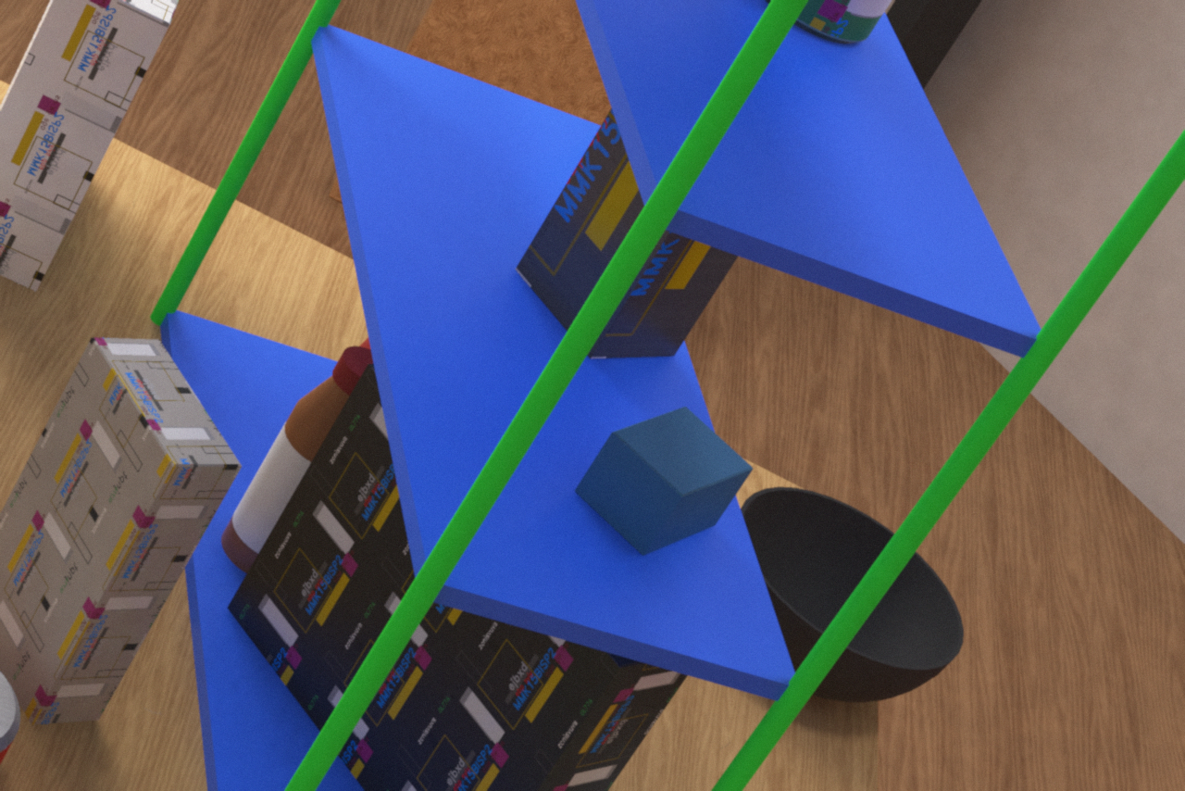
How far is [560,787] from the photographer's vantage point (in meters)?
1.435

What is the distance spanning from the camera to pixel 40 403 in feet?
5.383

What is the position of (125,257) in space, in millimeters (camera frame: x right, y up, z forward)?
(-282, 84, 1801)

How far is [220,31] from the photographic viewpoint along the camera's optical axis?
13.432 feet

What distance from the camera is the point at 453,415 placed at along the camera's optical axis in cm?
140.4

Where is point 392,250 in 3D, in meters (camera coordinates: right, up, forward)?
(-0.100, 0.073, 1.499)

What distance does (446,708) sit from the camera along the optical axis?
1.457m

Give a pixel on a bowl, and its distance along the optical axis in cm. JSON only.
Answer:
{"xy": [822, 576], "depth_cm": 186.5}

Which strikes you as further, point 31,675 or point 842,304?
point 842,304

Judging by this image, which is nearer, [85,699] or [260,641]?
[85,699]

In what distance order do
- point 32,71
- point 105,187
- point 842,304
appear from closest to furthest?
point 32,71 → point 105,187 → point 842,304

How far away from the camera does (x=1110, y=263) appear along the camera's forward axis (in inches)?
48.82

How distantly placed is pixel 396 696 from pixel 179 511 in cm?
16.9

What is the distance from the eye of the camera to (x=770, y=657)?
1376mm

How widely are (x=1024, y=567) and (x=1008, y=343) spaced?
280.5 centimetres

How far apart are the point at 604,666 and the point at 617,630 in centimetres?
6.1

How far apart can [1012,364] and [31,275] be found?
2.929 m

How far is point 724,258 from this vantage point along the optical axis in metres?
1.518
